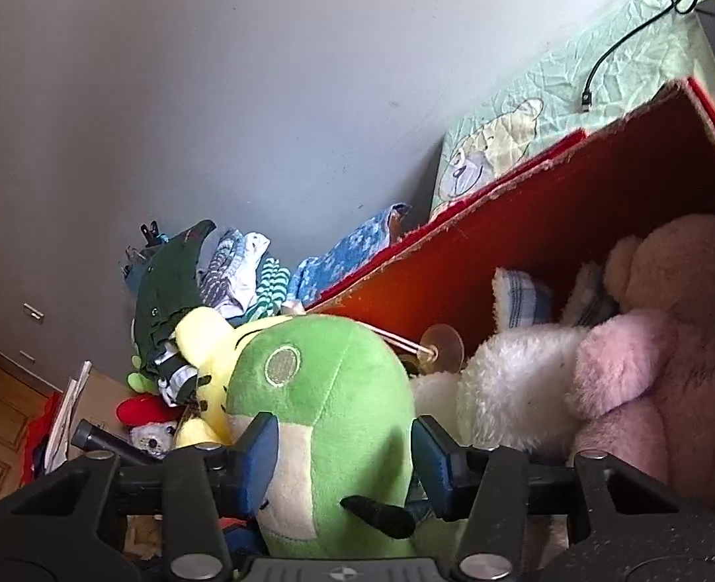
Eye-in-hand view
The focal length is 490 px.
* **closest between the pink bear located at column 694, row 349 and the white plush located at column 515, row 383:** pink bear
* **the point at column 381, row 448 distance to camera (metres):** 0.16
* **depth of the point at column 222, row 418 (metres):** 0.23
* **sensor-to-point at column 16, row 115 distance (metres):** 0.77
* **the point at column 362, row 294 depth estimate (metres):** 0.28
* **more distant: the point at column 602, row 364 or the point at column 202, row 516:** point at column 602, row 364
* **Distance (the pink bear located at column 694, row 349, the white plush located at column 515, row 383) (metres):** 0.06
